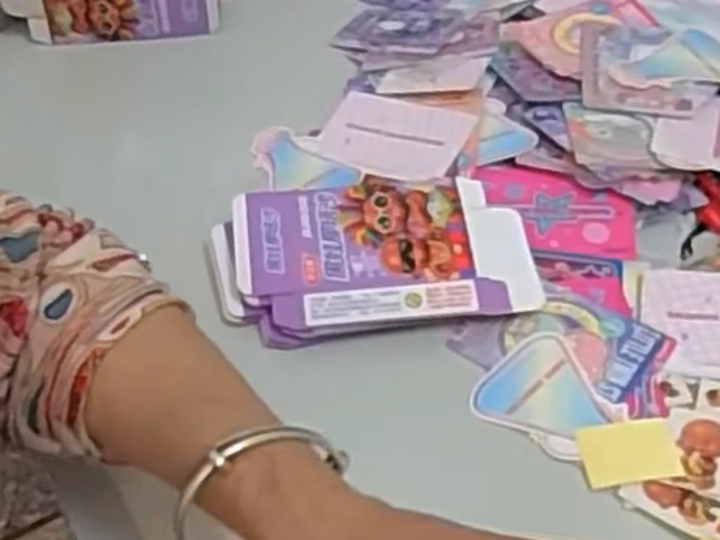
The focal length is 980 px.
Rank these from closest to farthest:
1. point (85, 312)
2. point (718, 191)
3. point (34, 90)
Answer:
point (85, 312), point (718, 191), point (34, 90)

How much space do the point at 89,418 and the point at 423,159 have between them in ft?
0.95

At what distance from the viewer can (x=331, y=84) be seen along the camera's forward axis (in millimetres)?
697

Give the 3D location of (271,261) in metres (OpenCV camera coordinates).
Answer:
(-0.045, -0.004, 0.497)

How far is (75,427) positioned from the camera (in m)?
0.35

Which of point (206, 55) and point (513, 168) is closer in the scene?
point (513, 168)

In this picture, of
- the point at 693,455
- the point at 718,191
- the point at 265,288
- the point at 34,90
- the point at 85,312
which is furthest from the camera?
the point at 34,90

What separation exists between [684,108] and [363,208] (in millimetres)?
206

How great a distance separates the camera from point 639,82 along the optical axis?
59.1 cm

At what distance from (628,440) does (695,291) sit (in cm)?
9.9

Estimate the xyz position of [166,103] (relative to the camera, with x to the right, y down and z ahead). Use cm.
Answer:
(-14.2, -12.2, 70.6)

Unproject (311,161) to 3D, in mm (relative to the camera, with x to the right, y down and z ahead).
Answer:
(-30, -65, 583)

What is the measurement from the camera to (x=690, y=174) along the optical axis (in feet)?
1.79

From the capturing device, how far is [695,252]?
539 millimetres

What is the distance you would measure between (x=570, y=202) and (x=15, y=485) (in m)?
0.86

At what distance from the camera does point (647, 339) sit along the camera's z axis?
0.48 metres

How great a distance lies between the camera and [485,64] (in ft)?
2.02

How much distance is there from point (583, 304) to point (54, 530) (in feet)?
2.69

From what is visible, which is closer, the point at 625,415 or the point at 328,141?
the point at 625,415

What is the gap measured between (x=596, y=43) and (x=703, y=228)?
0.14 meters

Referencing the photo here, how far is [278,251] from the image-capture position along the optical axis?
1.641 ft

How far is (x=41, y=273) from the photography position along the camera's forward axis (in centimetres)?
35.2

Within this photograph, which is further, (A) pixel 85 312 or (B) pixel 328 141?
(B) pixel 328 141
